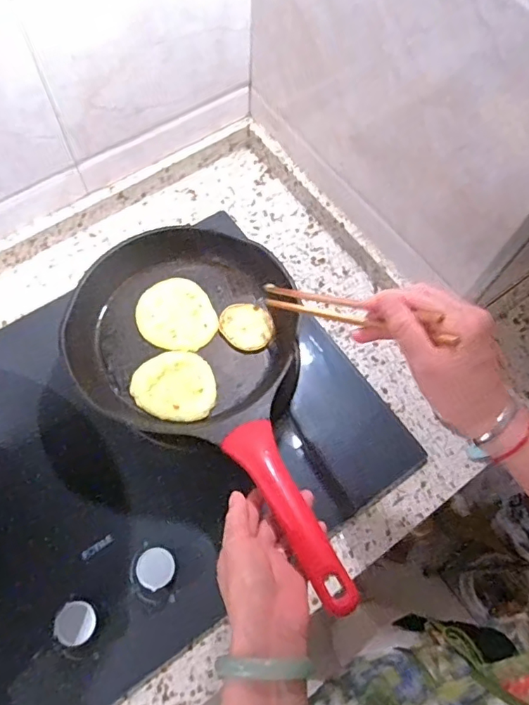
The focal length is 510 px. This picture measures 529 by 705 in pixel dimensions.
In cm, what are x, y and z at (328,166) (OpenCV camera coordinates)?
(8.4, -24.7, 67.9)

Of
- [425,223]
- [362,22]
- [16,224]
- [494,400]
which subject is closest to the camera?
[494,400]

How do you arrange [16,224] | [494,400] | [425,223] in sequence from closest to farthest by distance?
[494,400], [425,223], [16,224]

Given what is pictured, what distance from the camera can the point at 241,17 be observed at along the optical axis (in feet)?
2.106

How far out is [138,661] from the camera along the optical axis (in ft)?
1.735

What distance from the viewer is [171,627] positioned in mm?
541

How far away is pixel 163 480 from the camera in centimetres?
58.6

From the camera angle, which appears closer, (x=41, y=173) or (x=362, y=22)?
(x=362, y=22)

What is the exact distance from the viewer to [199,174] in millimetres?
792

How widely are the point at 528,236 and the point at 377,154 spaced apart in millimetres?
198

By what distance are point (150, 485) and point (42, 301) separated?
29.7cm

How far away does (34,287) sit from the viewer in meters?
0.697

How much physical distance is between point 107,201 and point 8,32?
25.5 centimetres

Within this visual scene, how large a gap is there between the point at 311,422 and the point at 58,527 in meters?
0.314

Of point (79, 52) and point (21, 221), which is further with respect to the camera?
point (21, 221)

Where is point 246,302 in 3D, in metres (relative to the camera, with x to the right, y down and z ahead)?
(-0.022, -0.060, 0.616)

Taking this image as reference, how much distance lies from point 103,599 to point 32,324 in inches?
13.90

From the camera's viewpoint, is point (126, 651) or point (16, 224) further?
point (16, 224)

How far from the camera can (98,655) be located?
0.523m

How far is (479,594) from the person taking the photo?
1170mm

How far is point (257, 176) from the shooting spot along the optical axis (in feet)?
2.586

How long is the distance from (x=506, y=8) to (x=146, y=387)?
46.1 cm

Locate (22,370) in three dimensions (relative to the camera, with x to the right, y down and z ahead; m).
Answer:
(-0.307, 0.022, 0.648)
